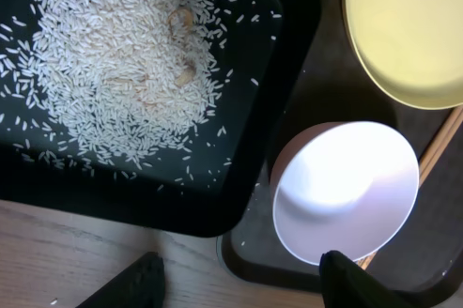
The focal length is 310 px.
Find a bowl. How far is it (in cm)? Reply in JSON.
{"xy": [345, 182], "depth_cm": 27.3}
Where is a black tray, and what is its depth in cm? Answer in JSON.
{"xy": [196, 208], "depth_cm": 24.8}
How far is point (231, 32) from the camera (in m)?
0.215
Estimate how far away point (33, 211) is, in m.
0.230
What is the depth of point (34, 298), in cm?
25.5
